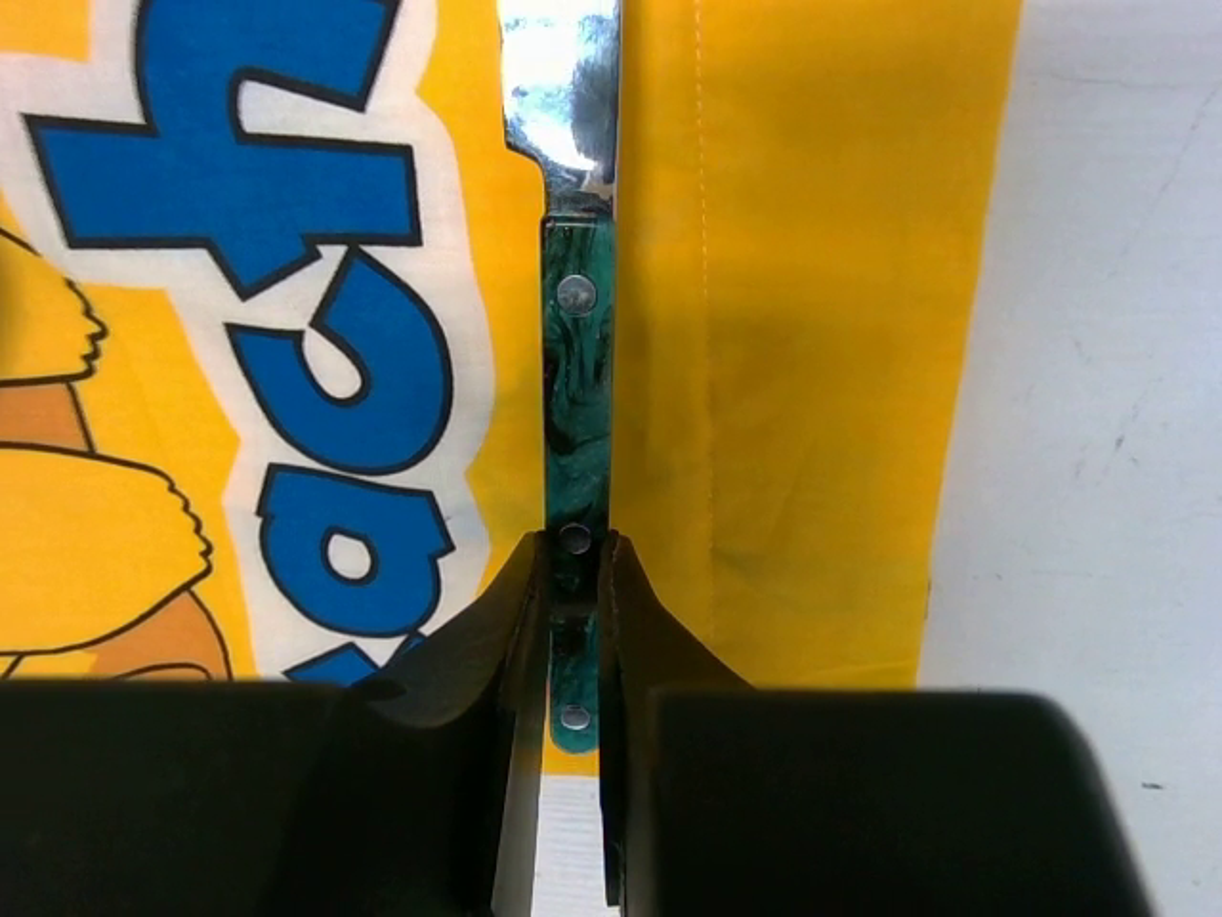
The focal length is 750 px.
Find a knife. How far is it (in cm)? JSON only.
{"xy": [558, 42], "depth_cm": 10.7}
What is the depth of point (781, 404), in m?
0.142
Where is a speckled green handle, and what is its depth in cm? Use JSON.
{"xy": [579, 243], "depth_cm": 11.7}
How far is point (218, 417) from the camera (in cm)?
15.8
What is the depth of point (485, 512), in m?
0.161
